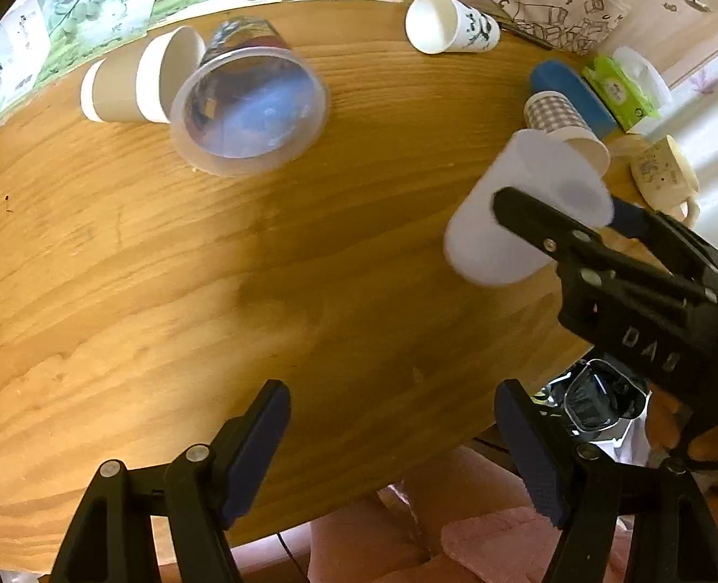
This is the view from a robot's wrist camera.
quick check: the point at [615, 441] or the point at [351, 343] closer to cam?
point at [351, 343]
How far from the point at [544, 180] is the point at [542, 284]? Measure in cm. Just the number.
13.6
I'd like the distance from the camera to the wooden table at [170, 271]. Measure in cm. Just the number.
17.4
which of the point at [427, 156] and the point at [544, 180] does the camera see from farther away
point at [427, 156]
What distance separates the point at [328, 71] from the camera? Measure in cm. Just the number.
23.9
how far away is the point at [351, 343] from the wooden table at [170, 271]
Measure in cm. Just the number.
11.6
